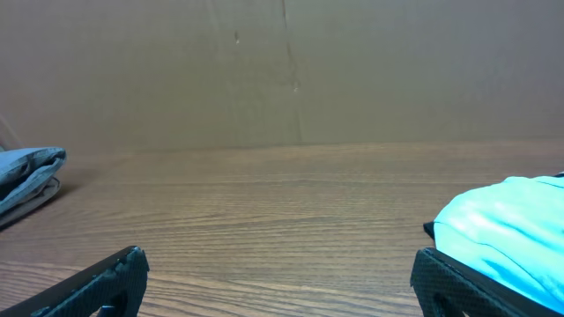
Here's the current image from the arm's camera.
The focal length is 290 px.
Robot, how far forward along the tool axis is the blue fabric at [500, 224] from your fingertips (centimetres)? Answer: 17.9 centimeters or so.
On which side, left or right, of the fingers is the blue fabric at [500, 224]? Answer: I'm going with right.
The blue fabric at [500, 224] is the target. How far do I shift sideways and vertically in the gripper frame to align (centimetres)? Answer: Shift 23.8 centimeters right and 12.2 centimeters down.
